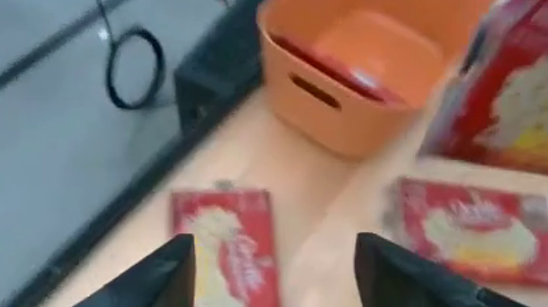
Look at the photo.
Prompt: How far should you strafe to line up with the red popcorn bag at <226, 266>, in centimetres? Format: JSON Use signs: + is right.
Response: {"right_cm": -2.3}

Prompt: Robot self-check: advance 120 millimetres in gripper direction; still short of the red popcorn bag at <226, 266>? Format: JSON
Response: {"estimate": true}

